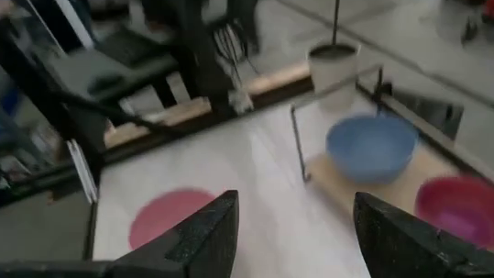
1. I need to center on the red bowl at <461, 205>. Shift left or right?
right
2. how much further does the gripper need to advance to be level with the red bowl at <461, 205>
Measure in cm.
28.6
